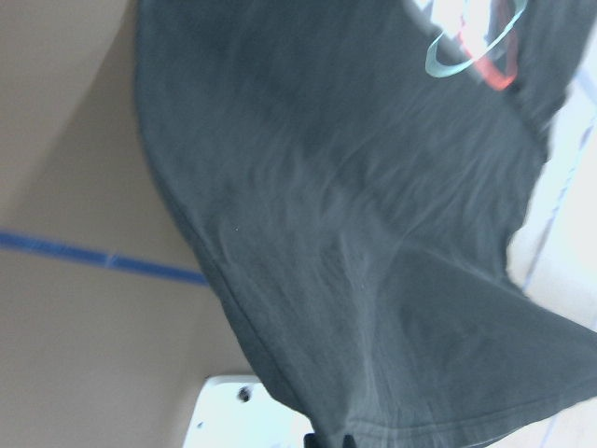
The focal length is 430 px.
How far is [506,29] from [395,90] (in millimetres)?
179

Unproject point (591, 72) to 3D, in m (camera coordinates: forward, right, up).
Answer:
(0.602, 0.409, 0.216)

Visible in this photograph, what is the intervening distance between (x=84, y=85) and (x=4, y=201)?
8.4cm

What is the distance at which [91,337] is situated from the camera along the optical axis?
0.309 metres

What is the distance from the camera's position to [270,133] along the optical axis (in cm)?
32.4

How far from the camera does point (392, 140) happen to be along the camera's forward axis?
0.403m

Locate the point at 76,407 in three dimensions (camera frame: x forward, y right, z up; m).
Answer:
(0.316, -0.162, -0.132)

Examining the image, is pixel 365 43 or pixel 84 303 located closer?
pixel 84 303

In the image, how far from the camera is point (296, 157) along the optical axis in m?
0.338

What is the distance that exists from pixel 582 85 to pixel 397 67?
374 millimetres

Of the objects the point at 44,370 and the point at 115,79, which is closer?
the point at 115,79

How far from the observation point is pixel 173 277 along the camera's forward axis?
0.331m

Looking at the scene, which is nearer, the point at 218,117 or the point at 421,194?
the point at 218,117

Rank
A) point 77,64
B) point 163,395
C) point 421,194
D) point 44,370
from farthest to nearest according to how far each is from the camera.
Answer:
point 421,194 > point 163,395 > point 44,370 > point 77,64

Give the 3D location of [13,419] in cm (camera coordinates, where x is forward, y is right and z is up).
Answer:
(29.3, -19.4, -13.1)

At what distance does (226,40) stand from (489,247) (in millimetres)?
392

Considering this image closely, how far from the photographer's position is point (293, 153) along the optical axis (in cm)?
33.6

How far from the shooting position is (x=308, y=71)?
33.6cm

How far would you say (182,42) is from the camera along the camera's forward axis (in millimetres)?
287

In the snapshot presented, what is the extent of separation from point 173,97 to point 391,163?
210 millimetres

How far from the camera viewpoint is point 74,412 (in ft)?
1.037

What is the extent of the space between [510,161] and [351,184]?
26.5 centimetres

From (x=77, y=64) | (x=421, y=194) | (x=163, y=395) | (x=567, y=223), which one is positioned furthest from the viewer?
(x=567, y=223)
